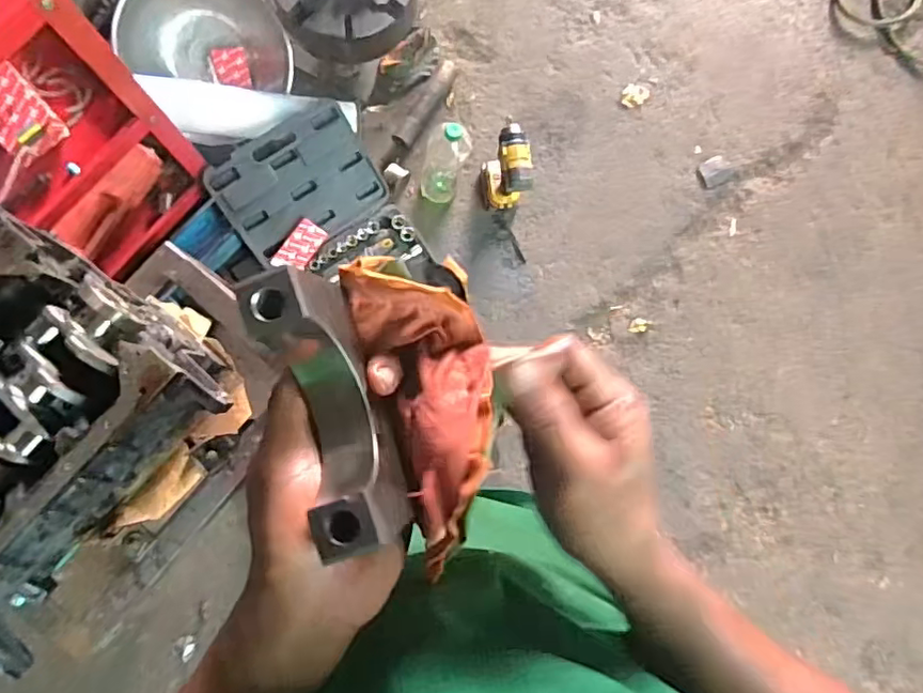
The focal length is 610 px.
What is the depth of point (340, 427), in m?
0.246
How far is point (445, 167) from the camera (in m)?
1.276
